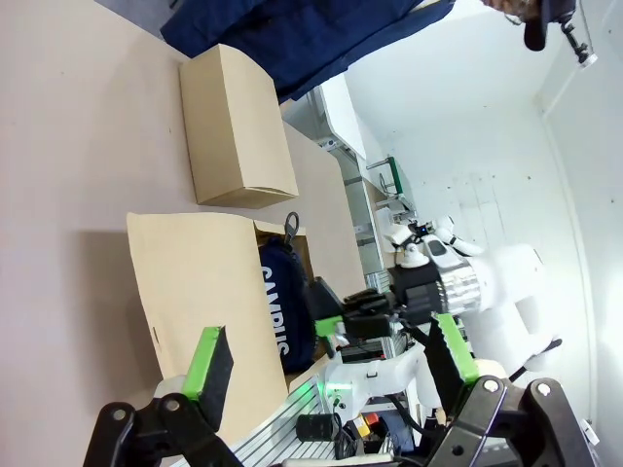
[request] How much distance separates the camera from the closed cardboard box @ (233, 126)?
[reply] around 46.9 centimetres
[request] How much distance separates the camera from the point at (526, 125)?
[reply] around 309.5 centimetres
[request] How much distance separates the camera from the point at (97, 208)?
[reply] around 33.6 centimetres
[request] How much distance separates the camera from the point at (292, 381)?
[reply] around 49.0 centimetres
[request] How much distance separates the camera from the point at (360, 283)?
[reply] around 119.3 centimetres
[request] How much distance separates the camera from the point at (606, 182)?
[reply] around 232.4 centimetres
